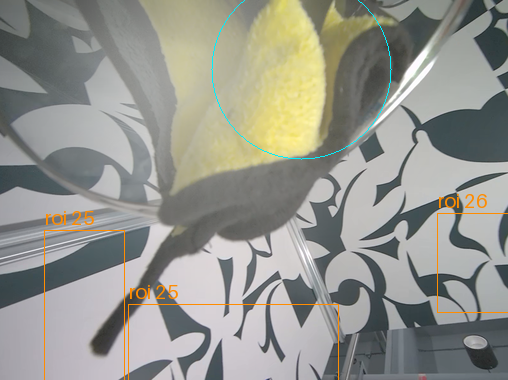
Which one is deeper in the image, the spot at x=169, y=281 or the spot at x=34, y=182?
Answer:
the spot at x=169, y=281
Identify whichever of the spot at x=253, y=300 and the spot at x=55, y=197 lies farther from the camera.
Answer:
the spot at x=253, y=300
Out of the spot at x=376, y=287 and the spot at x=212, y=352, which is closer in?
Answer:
the spot at x=212, y=352
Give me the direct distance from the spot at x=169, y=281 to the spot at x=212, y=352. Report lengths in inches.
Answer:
5.9 inches
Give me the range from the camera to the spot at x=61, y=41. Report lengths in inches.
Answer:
17.4 inches
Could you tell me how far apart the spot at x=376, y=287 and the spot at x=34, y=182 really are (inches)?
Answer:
31.5 inches
